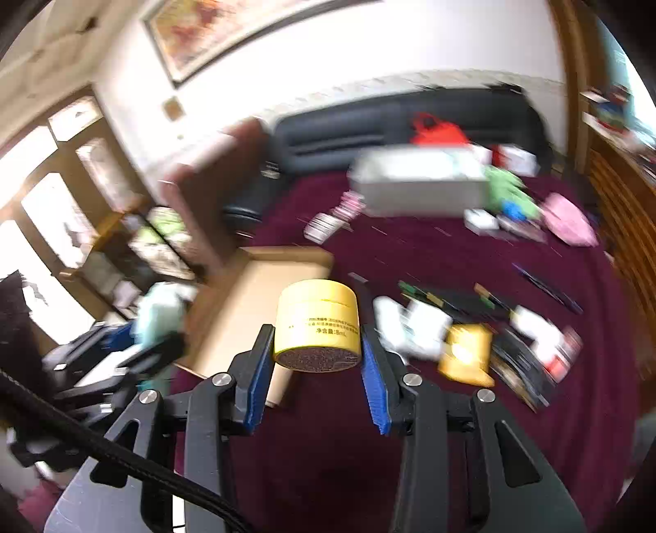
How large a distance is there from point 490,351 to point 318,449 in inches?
10.81

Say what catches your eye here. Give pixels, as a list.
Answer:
- bright window (37, 193)

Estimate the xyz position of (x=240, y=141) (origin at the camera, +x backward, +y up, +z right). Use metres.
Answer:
(-1.521, 0.873, -0.514)

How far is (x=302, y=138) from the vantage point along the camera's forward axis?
4.915 feet

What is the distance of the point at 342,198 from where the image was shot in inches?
26.96

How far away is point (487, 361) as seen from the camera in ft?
0.88

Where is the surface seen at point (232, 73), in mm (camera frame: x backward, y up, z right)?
(-1443, 1518, -638)

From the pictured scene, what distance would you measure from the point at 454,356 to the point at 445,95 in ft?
4.81

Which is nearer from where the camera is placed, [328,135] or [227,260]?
[328,135]

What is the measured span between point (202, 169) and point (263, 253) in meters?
1.07

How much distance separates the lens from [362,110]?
1267mm

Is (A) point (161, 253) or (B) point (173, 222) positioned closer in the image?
(A) point (161, 253)

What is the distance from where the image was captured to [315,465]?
0.26 m

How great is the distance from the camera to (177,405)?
0.07 metres

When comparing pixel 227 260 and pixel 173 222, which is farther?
pixel 173 222

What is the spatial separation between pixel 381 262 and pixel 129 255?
90.5 cm

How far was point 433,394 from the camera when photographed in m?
0.07

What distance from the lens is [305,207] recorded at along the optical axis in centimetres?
71.1
